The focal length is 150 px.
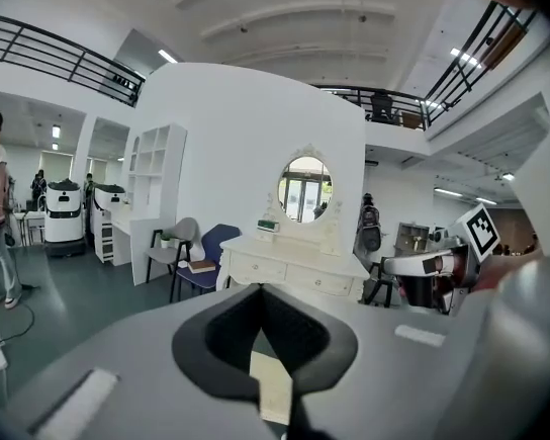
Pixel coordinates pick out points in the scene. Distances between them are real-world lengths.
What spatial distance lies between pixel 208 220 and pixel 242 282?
82.4 centimetres

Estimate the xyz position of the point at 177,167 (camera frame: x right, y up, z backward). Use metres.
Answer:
(-1.131, 0.613, -1.506)

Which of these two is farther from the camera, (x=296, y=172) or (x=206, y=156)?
(x=206, y=156)

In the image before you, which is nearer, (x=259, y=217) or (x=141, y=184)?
(x=259, y=217)

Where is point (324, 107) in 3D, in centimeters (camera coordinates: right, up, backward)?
(45.2, 97.6, -113.2)

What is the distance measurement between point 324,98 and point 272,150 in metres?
0.684

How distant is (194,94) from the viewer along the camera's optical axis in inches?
56.95

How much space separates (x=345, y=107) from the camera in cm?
109.7

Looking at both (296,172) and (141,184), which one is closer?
(296,172)

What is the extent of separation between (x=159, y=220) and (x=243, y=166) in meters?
1.104

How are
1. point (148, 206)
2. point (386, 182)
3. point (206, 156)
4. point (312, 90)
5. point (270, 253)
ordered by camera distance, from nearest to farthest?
point (270, 253), point (312, 90), point (206, 156), point (148, 206), point (386, 182)

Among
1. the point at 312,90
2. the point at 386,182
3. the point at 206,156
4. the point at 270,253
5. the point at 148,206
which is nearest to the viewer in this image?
the point at 270,253

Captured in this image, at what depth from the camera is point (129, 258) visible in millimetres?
1505

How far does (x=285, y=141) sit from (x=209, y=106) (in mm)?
1059

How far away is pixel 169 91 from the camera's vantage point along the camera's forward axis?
1561mm

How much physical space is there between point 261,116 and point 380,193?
3204 mm

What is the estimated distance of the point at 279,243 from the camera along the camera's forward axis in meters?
1.231

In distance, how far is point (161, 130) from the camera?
4.419ft

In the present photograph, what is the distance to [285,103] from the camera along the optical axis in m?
1.200

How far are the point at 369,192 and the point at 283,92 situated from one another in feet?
9.674

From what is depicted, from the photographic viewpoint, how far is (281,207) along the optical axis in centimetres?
127.8

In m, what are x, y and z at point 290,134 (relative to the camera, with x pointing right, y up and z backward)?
(0.147, 0.742, -1.212)

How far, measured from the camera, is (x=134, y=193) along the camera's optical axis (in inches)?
59.97
